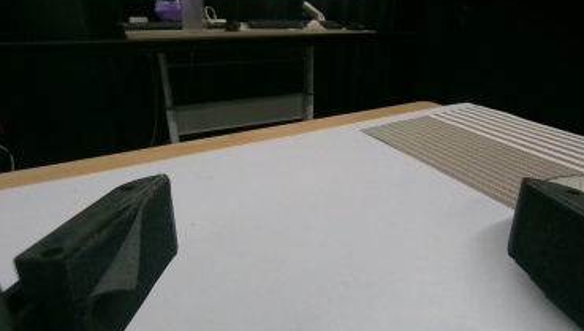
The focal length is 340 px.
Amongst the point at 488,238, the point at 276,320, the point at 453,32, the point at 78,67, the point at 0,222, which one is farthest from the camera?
the point at 78,67

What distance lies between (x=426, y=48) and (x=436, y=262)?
120.8cm

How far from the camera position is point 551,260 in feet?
0.234

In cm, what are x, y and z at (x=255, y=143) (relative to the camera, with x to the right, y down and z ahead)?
(-5.1, -3.1, 49.1)

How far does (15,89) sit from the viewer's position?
4.843 feet

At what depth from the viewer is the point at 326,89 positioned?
2.028 m

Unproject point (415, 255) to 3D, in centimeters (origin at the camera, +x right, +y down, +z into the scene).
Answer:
(10.0, 7.3, 27.3)

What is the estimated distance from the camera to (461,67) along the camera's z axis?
1.129 metres

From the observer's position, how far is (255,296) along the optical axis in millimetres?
237

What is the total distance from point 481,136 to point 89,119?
1.554 m

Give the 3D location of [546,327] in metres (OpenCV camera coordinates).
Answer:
(0.164, 0.104, 0.209)

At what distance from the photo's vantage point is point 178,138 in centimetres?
170.3

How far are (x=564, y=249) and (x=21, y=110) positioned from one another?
6.195 ft

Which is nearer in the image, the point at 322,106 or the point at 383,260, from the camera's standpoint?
the point at 383,260

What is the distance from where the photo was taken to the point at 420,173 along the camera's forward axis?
40.3cm

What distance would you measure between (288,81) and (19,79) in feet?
3.889

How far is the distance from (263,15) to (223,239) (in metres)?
1.486

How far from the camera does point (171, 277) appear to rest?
0.833 ft

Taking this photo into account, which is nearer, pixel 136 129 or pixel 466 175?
pixel 466 175

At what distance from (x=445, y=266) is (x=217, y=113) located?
5.377 ft

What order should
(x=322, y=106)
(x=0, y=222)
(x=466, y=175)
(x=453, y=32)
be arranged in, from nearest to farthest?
1. (x=0, y=222)
2. (x=466, y=175)
3. (x=453, y=32)
4. (x=322, y=106)

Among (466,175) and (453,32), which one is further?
(453,32)

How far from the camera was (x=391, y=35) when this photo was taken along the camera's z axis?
1316 mm
